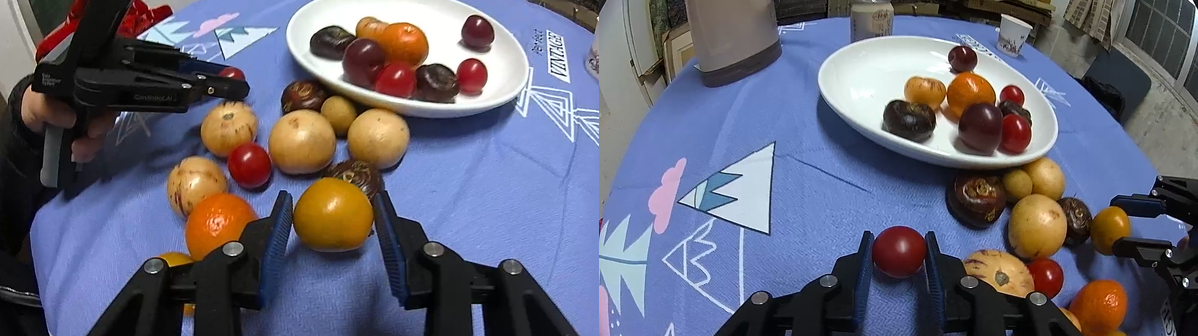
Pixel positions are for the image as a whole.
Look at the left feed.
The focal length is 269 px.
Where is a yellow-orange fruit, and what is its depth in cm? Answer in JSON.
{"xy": [333, 219], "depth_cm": 10.9}
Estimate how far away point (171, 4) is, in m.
1.052
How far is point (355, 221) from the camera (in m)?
0.111
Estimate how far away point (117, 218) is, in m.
0.159
